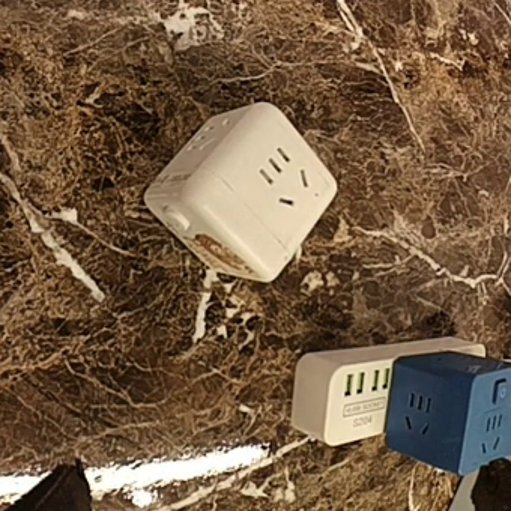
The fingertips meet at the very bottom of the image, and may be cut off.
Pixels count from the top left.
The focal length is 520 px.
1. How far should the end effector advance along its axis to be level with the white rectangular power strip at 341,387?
15.3 centimetres.
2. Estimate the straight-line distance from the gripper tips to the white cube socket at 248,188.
13.2 centimetres.
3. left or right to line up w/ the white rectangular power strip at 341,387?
Right.
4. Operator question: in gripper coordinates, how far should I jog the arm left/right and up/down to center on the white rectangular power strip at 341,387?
Right by 3.2 centimetres; down by 10.7 centimetres.
